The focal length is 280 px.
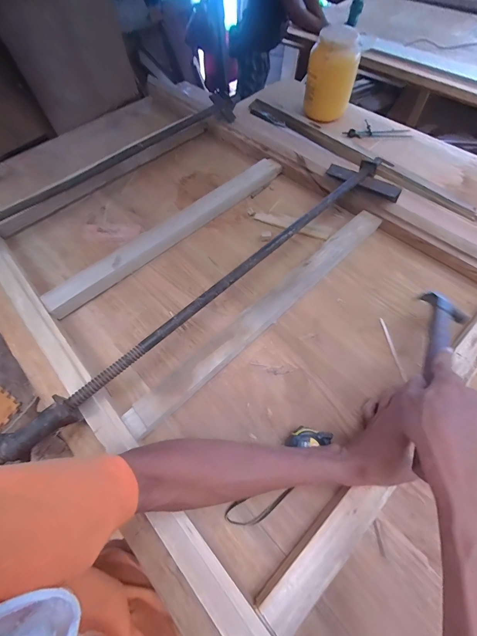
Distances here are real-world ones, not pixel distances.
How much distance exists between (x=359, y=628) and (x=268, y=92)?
4.978 feet

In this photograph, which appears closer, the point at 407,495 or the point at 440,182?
the point at 407,495

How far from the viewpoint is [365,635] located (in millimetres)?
336

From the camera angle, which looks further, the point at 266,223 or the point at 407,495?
the point at 266,223

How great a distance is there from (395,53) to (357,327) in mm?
2006

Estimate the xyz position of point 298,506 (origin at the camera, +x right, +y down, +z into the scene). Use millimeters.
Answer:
(84, 266, 396)

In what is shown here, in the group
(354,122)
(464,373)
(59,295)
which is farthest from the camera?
(354,122)

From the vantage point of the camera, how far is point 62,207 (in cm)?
71.2

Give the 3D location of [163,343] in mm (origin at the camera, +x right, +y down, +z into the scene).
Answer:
(-141, 48, 530)

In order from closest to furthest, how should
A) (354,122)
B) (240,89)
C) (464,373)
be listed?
(464,373), (354,122), (240,89)

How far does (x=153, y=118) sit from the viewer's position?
0.98 metres

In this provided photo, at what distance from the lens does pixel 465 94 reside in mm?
1751

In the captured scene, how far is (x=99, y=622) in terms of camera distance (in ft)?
0.93

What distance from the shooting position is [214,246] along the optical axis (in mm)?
633

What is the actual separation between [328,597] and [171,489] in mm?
268

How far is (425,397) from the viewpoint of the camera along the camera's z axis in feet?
0.99

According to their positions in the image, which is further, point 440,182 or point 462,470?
point 440,182

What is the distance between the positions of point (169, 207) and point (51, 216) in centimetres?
31.2

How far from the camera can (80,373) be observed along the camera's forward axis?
0.50m

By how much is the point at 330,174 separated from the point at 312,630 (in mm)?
794

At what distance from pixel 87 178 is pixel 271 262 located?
1.590 ft

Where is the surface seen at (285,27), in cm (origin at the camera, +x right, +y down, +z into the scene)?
(33.7, -210.3, 203.3)

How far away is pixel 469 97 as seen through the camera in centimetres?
172.3
